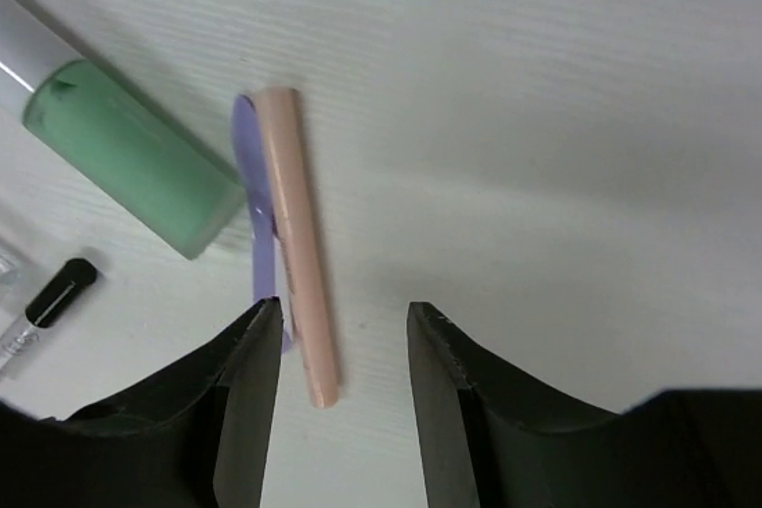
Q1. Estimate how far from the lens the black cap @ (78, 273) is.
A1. about 220 mm

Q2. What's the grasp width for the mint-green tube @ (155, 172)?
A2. about 30 mm

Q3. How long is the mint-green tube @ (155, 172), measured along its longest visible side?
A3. about 70 mm

